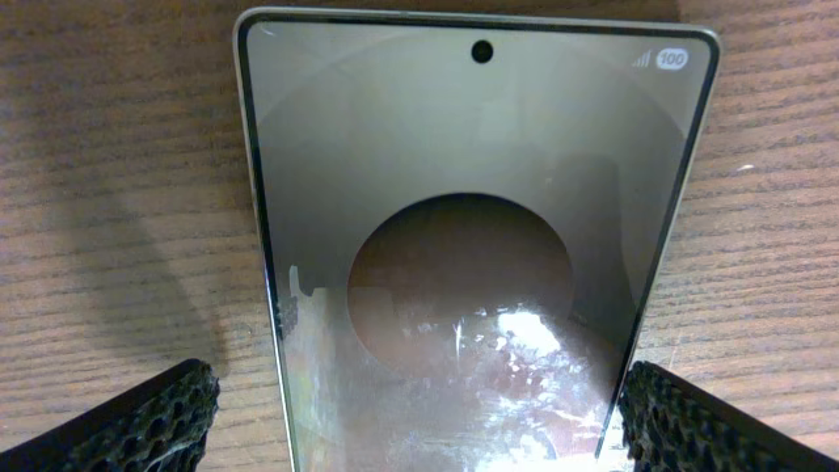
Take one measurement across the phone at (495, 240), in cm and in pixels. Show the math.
True size ≈ 7.9 cm
Opposite edges: (261, 239), (665, 241)
Apparent size = sqrt((665 - 261)^2 + (241 - 239)^2) = 404 px
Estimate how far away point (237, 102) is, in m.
0.078
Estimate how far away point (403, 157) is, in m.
0.075
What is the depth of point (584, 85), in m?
0.072
